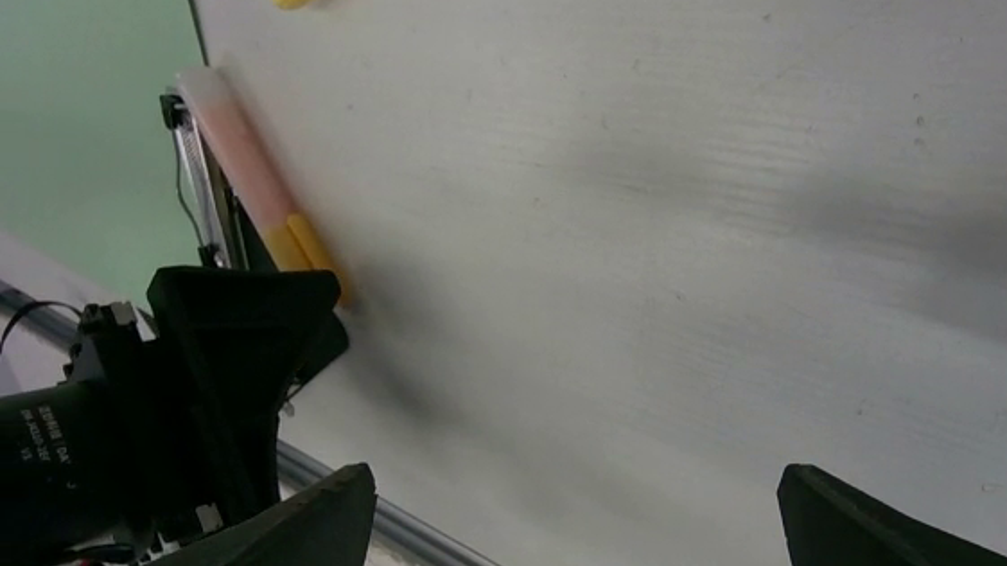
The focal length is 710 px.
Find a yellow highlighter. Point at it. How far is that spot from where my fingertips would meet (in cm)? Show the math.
Where the fingertips would meet: at (573, 484), depth ≈ 14.9 cm
Yellow highlighter: at (293, 243), depth ≈ 31.5 cm
Ahead = object depth − fingertip depth = 31.5 − 14.9 = 16.6 cm
Right of the fingertips ≈ -12.8 cm
Down from the fingertips ≈ -8.1 cm
Total distance = √(ahead² + right² + down²) = √(16.6² + (-12.8)² + (-8.1)²) = 22.5 cm
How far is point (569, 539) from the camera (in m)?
0.316
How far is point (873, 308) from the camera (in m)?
0.188
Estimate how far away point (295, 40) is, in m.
0.274
